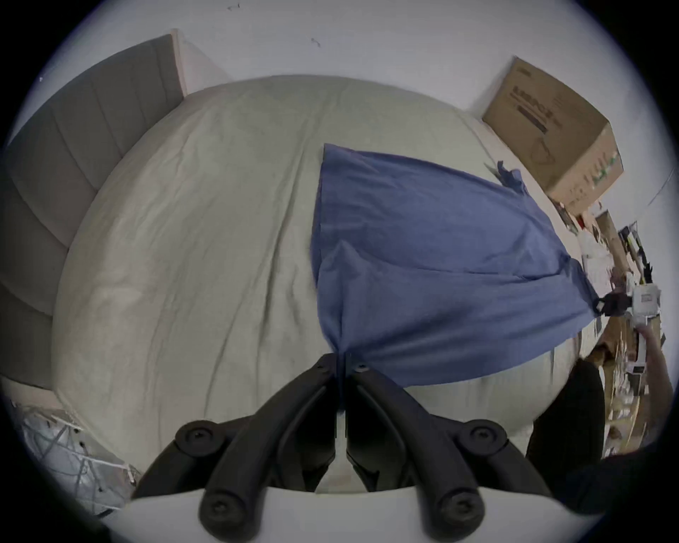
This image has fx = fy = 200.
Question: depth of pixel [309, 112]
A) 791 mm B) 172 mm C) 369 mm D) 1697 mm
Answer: C)

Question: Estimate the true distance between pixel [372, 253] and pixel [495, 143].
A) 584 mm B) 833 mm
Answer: B)

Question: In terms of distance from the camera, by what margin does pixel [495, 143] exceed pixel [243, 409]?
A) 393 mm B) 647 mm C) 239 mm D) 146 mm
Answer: A)

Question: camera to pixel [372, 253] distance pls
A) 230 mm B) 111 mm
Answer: A)

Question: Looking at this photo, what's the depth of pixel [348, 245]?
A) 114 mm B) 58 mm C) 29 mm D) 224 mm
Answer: D)

